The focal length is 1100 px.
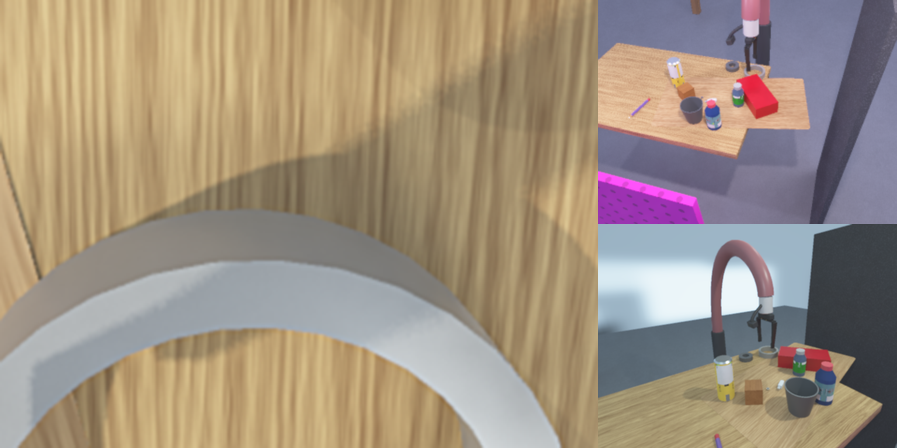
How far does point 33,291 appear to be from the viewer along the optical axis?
162mm

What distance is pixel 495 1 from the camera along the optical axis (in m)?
0.162

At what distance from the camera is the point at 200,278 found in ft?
0.467

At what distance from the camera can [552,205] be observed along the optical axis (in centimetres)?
17.3

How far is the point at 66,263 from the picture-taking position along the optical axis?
0.533ft

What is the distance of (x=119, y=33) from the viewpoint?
156mm
